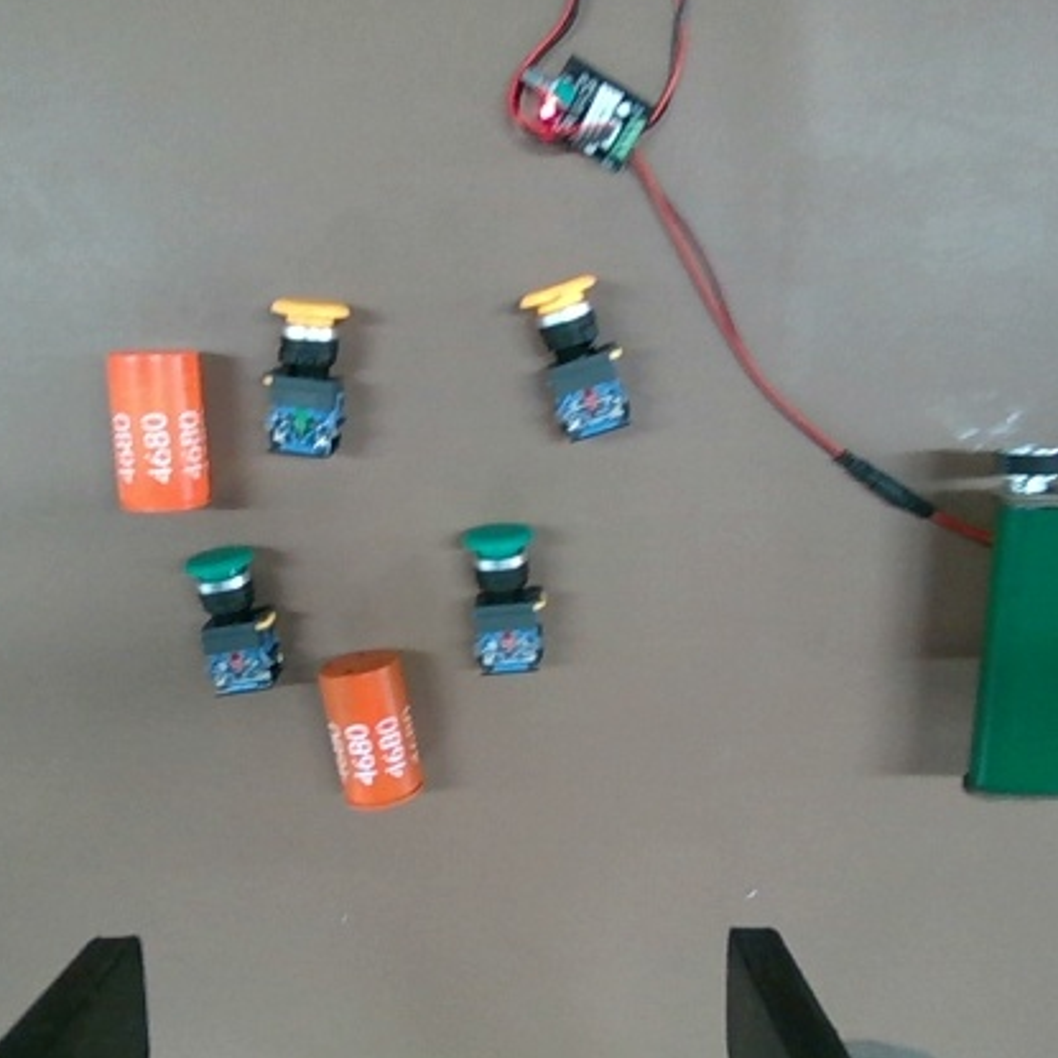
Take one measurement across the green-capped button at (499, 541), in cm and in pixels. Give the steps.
True size ~ 3.4 cm
Endpoints: (465, 541), (529, 541)
Apparent size = 529 - 465 = 64 px
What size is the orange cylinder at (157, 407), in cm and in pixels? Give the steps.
True size ~ 7.9 cm
Endpoints: (153, 352), (165, 510)
Apparent size = sqrt((165 - 153)**2 + (510 - 352)**2) = 158 px
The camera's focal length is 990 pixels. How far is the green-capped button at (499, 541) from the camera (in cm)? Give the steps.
Distance = focal length * true size / apparent size = 990 * 3.4 / 64 = 52.6 cm
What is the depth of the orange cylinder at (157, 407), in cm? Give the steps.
Distance = focal length * true size / apparent size = 990 * 7.9 / 158 = 49.5 cm
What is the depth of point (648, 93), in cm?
48.9
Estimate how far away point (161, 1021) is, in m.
0.632
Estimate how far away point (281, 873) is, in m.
0.604
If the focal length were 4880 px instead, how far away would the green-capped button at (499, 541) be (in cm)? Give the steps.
Distance = focal length * true size / apparent size = 4880 * 3.4 / 64 = 259.2 cm
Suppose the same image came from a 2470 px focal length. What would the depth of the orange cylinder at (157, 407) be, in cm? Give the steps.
Distance = focal length * true size / apparent size = 2470 * 7.9 / 158 = 123.5 cm
